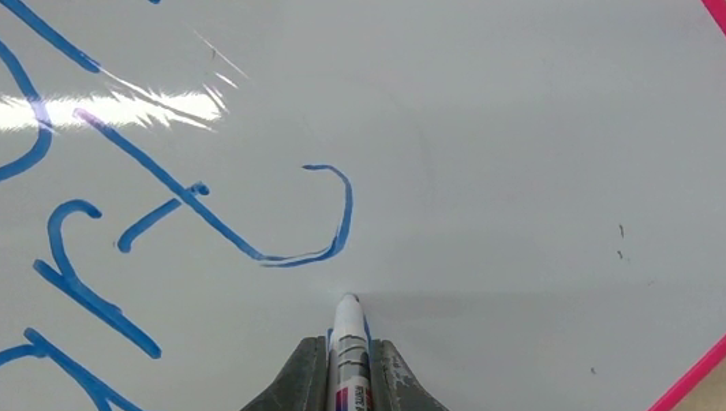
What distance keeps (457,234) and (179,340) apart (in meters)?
0.090

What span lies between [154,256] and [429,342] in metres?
0.087

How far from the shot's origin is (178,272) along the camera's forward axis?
17.1 cm

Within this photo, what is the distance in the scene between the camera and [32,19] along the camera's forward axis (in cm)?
16.0

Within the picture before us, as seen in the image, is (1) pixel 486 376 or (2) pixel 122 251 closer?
(2) pixel 122 251

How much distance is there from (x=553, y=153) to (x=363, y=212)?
0.061m

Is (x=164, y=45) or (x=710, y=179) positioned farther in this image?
(x=710, y=179)

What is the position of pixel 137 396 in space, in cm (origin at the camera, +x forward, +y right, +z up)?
(17.2, -6.8, -5.7)

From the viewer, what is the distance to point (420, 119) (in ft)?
0.576

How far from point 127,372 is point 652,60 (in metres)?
0.182

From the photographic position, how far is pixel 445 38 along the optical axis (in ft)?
0.567

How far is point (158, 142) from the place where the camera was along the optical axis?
0.167 metres

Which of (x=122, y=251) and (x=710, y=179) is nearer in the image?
(x=122, y=251)

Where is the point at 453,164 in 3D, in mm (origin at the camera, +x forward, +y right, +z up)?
(179, 27, 12)

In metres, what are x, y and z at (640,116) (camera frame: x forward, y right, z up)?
(0.184, 0.085, 0.027)

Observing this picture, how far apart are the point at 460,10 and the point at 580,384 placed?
0.127 metres

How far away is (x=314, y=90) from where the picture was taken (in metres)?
0.171

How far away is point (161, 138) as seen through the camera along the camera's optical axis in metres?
0.167

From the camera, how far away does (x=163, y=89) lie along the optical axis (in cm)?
16.6

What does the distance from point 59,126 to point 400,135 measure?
0.312 feet

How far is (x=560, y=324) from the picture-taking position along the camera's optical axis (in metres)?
0.192
